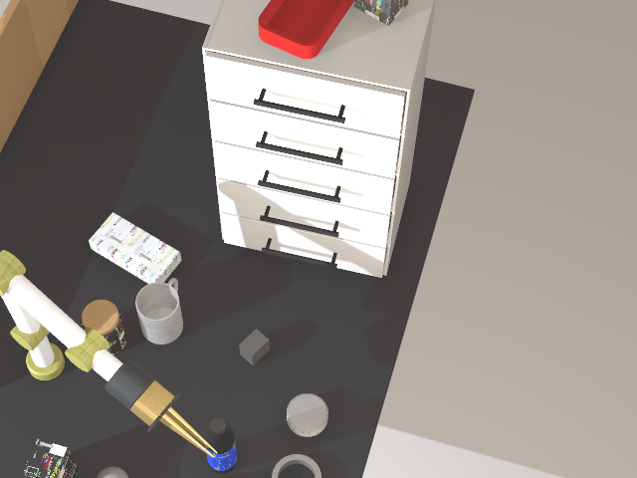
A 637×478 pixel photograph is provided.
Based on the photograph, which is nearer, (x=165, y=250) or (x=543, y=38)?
(x=165, y=250)

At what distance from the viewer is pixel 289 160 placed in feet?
7.907

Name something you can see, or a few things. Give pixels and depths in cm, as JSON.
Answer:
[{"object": "block", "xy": [254, 347], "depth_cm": 258.7}, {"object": "can", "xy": [307, 414], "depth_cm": 253.0}]

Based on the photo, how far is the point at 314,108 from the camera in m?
2.241

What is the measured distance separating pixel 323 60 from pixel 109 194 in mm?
836

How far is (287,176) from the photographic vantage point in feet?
8.075

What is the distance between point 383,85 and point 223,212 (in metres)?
0.626

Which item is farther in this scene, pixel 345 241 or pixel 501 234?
pixel 501 234

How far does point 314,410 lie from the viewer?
8.314 ft

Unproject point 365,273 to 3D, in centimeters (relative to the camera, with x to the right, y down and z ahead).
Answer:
(10.3, 7.5, 272.1)

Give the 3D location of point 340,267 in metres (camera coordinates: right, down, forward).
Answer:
(0.049, 0.062, 2.725)

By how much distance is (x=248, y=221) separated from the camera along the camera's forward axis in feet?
8.701

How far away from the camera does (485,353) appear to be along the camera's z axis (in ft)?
11.910

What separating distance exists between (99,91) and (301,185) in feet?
2.418

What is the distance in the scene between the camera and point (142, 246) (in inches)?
106.86

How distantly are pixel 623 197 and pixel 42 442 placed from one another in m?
2.179

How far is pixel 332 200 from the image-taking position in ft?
7.966

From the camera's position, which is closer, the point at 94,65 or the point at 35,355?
the point at 35,355
